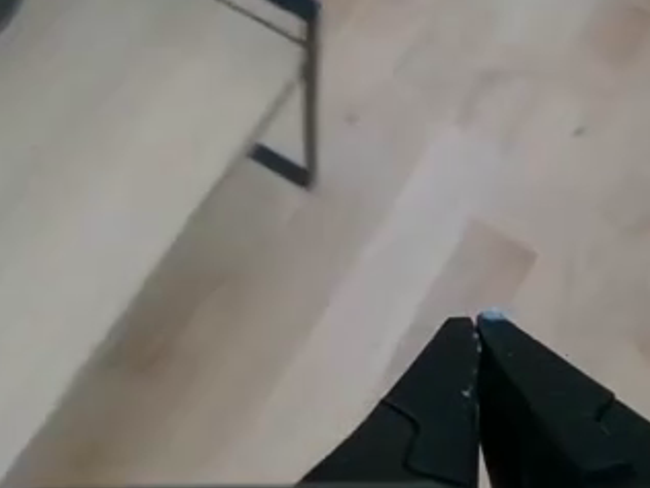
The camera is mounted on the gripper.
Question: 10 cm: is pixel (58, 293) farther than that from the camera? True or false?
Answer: true

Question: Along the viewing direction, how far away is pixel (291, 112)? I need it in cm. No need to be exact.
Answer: Approximately 43 cm.

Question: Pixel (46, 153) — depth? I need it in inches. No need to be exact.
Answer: Estimated at 10 in.

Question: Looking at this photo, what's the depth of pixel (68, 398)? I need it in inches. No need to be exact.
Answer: About 9 in from the camera.

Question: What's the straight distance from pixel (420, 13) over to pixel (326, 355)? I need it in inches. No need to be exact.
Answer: Estimated: 10 in.

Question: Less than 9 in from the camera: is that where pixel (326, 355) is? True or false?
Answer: false

